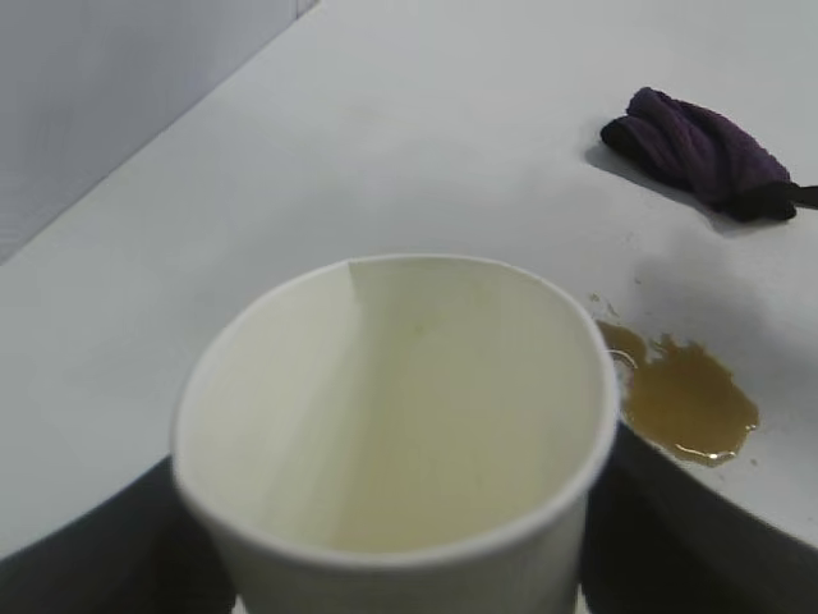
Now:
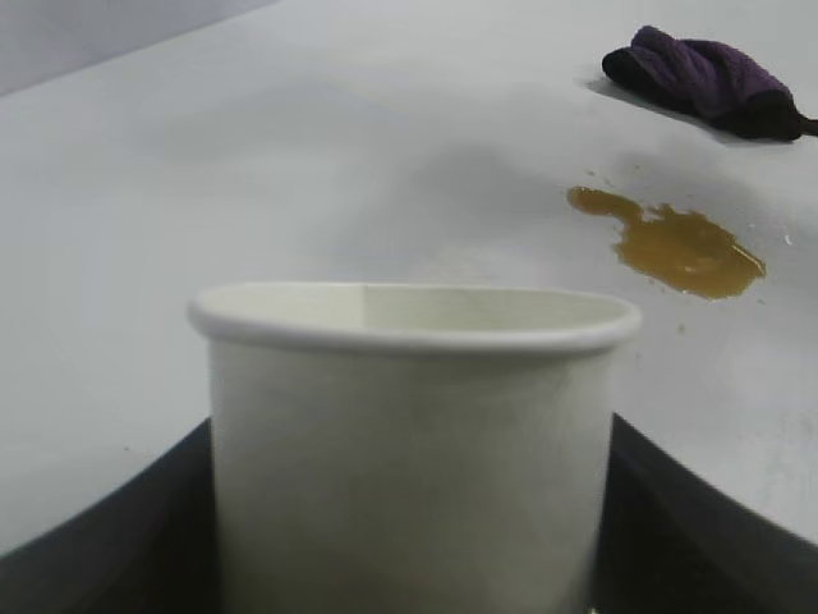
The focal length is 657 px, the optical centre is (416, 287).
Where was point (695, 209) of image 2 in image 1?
[695, 338]
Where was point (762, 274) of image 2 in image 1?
[756, 424]
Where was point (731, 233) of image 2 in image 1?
[728, 369]
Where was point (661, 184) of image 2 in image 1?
[662, 305]
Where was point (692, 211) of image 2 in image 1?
[692, 343]
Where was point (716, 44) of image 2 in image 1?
[717, 117]
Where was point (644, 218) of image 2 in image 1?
[648, 358]
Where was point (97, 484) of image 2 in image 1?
out of view
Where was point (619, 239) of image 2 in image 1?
[625, 393]
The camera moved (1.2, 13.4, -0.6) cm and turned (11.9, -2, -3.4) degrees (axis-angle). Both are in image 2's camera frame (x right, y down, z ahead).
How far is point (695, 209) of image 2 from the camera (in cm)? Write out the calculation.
Same point in image 1: (695, 338)
Lens distortion: small
Without the rotation = (695, 338) rotated by (-11.9, 2, 3.4) degrees = (727, 500)
Disparity in y = 500 - 209 = 291 px
Pixels from centre = 500 - 287 = 213 px
Depth = (focal length * move down - pixels from centre * move ahead) / disparity = (657 * 13.4 - 213 * (-0.6)) / 291 = (8803.8 - (-127.8)) / 291 = 8931.6 / 291 = 30.7 cm
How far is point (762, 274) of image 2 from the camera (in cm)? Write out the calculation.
Same point in image 1: (756, 424)
Lens distortion: small
Without the rotation = (756, 424) rotated by (-11.9, 2, 3.4) degrees = (798, 603)
Disparity in y = 603 - 274 = 329 px
Pixels from centre = 603 - 287 = 316 px
Depth = (focal length * move down - pixels from centre * move ahead) / disparity = (657 * 13.4 - 316 * (-0.6)) / 329 = (8803.8 - (-189.6)) / 329 = 8993.4 / 329 = 27.3 cm
